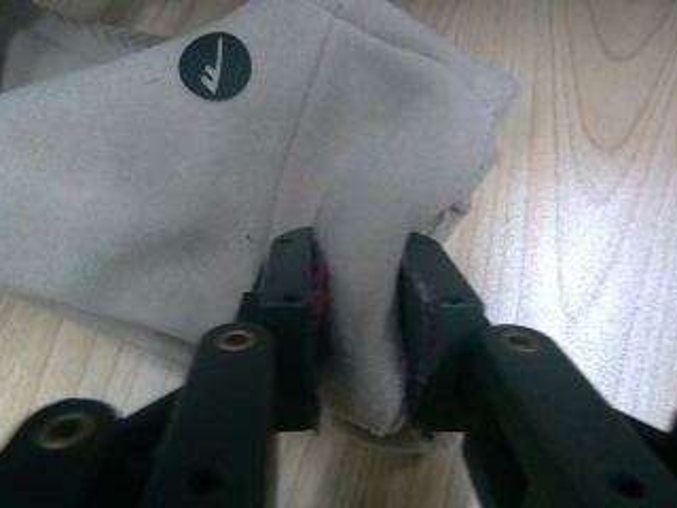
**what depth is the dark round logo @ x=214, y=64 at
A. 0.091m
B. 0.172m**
A

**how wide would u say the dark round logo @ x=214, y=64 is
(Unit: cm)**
1.4cm.

